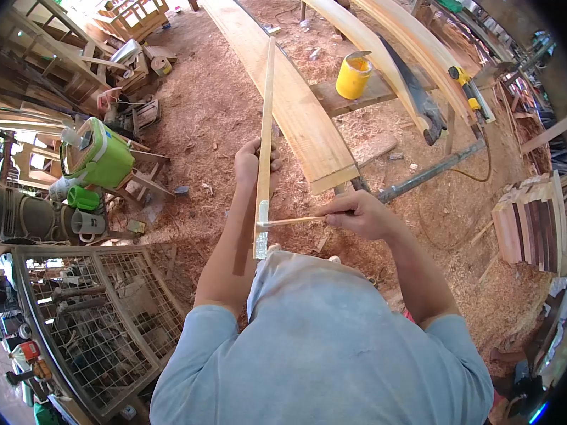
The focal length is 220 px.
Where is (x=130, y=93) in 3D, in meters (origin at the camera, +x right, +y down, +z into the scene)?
(-1.356, -1.091, 1.375)

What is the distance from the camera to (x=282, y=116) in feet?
2.03

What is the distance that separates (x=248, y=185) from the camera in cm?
38.8

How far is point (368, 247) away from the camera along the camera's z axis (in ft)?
4.59

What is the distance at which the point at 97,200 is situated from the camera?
0.97 metres

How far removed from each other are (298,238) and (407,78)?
3.665 feet

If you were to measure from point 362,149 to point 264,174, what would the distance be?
1.24m

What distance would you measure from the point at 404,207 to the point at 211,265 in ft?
4.83

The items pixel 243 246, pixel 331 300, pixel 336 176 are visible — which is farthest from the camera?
pixel 336 176

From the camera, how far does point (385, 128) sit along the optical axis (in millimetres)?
1452

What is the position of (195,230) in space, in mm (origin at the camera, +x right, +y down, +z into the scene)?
(-597, 125, 1401)

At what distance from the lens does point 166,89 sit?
1531 mm

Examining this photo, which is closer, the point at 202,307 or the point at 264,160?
the point at 202,307

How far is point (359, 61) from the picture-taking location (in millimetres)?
536

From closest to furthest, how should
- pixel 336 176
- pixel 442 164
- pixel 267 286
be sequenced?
pixel 267 286 < pixel 336 176 < pixel 442 164

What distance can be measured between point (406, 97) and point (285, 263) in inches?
28.51

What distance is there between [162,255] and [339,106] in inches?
54.69

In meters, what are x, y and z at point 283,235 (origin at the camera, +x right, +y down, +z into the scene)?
(0.003, 0.151, 1.405)

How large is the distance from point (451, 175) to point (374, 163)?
86.9 cm

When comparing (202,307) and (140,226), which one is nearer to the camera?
(202,307)

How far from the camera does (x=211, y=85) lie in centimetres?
154.5

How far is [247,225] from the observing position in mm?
390

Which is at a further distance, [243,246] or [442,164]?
[442,164]
